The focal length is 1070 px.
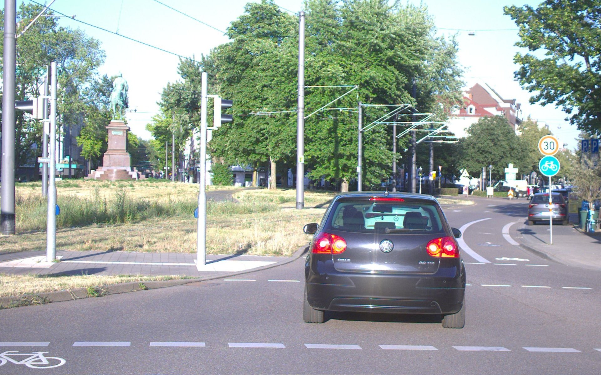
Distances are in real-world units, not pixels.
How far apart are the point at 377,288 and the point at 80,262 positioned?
9.48 metres

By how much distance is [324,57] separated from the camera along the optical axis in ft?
249

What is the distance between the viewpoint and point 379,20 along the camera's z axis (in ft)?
250

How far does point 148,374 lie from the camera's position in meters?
8.30

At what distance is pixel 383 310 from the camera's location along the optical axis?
10.6 metres

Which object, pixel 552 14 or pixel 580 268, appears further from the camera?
pixel 552 14

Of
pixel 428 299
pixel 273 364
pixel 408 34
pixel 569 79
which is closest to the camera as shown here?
pixel 273 364

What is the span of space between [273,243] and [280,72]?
5633 cm

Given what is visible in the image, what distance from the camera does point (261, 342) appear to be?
10.2m

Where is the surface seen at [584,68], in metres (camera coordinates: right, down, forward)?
(10.42, -4.17, 39.06)

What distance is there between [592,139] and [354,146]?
34150 millimetres

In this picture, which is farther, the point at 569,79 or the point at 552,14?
the point at 552,14

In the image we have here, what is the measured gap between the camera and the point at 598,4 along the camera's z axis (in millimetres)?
39331

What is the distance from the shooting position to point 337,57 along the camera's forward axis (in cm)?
7627

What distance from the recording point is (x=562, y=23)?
40.3 m

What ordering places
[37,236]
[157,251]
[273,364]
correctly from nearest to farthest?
[273,364] < [157,251] < [37,236]

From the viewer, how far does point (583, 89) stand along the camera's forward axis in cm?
3996

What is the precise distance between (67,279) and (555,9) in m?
28.5

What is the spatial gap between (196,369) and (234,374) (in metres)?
0.33

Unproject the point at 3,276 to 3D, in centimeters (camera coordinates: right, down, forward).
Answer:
(-427, 133, 1552)

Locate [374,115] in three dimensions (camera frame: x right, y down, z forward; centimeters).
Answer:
(550, -494, 7783)

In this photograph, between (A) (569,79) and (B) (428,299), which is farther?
(A) (569,79)

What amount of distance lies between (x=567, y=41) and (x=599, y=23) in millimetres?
2239
